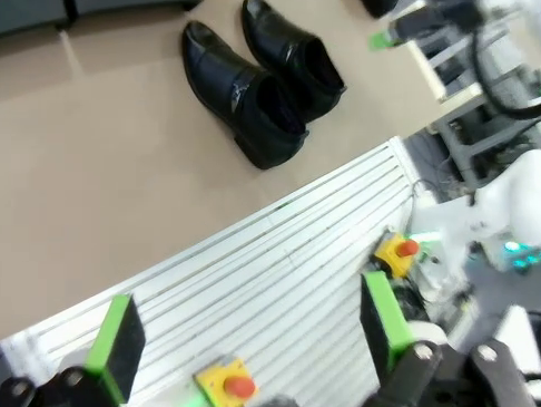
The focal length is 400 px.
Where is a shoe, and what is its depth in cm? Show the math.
Pixel: (244, 94)
Opposite edges: (214, 112), (263, 70)
Size in pixels = sqrt((263 - 214)^2 + (112 - 70)^2) = 65 px
Actual size ≈ 9.9 cm
Depth = focal length * actual size / size in pixels = 400 * 9.9 / 65 = 60.9 cm
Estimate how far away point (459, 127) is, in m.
2.562
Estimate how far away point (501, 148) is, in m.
2.416
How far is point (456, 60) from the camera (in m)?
2.449
